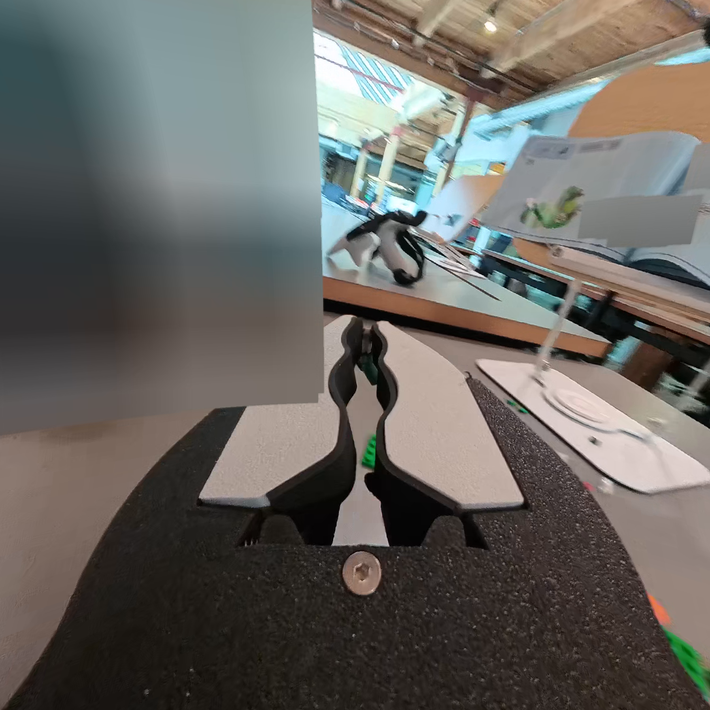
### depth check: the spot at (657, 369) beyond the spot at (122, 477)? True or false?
true

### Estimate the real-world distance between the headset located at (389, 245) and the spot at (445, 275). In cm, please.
30.6 cm

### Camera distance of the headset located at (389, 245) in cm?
56.4 cm

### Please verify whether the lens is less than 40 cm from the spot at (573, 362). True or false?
false

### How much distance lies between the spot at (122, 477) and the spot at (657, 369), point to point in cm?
306.8 cm

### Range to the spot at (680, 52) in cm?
270.2 cm

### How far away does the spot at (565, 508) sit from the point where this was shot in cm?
6.1 cm

